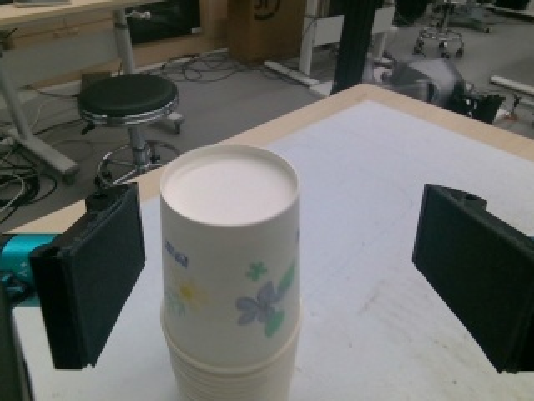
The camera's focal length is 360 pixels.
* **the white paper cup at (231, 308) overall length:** 0.095 m
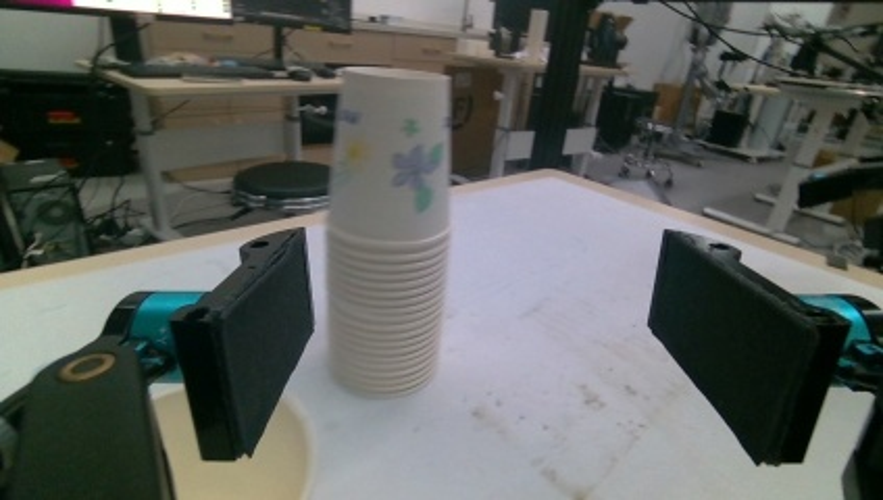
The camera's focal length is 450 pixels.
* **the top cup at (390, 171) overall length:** 0.079 m
